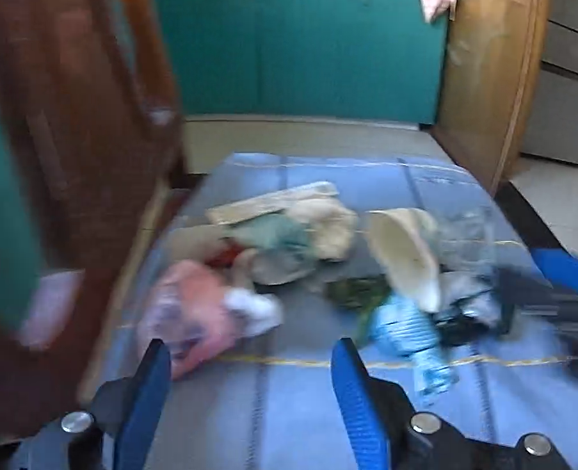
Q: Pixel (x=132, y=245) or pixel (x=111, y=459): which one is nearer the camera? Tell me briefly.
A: Closer: pixel (x=111, y=459)
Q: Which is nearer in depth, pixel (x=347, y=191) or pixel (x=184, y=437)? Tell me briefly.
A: The closer one is pixel (x=184, y=437).
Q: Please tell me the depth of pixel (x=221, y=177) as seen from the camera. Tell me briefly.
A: 18.7 inches from the camera.
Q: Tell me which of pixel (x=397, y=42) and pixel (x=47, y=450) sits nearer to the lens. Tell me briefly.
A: Pixel (x=47, y=450) is closer.
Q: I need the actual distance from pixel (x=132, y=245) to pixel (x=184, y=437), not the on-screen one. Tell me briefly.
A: I'd say 5.5 inches.
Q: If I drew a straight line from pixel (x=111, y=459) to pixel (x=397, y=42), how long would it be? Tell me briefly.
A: Estimated: 71.0 inches.
